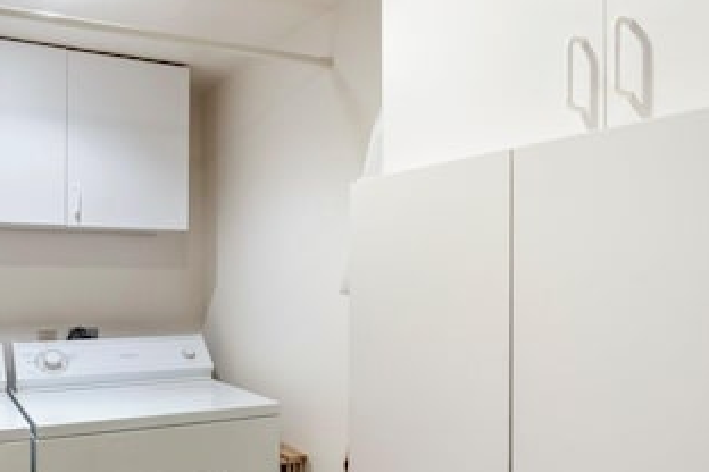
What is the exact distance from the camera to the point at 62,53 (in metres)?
2.42

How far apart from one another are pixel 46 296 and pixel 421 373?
1976 mm

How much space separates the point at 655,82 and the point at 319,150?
4.53 feet

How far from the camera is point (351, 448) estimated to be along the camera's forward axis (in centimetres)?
147

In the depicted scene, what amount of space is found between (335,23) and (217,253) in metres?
1.22

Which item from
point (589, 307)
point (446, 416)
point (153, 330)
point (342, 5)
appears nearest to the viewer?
point (589, 307)

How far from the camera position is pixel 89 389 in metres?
2.42

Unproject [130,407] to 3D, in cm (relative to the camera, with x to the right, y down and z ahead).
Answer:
(-76, 59, 208)

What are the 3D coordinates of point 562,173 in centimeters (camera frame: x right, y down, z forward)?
(31, -9, 111)

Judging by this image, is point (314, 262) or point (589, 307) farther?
point (314, 262)

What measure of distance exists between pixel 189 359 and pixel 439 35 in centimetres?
184

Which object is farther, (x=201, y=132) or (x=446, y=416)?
(x=201, y=132)

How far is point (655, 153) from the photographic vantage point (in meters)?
1.01

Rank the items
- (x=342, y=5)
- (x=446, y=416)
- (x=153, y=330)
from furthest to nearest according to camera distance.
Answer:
(x=153, y=330) → (x=342, y=5) → (x=446, y=416)

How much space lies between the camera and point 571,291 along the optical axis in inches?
42.9

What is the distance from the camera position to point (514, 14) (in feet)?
4.29

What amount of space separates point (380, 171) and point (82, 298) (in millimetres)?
1714

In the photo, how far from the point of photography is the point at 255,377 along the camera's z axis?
2.65 meters

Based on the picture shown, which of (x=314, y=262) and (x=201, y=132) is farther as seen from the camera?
(x=201, y=132)

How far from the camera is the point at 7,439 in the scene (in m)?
1.72

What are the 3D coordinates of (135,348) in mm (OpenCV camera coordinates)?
(-943, 483, 2629)

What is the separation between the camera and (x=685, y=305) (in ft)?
3.17

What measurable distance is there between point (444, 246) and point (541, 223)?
0.65 feet
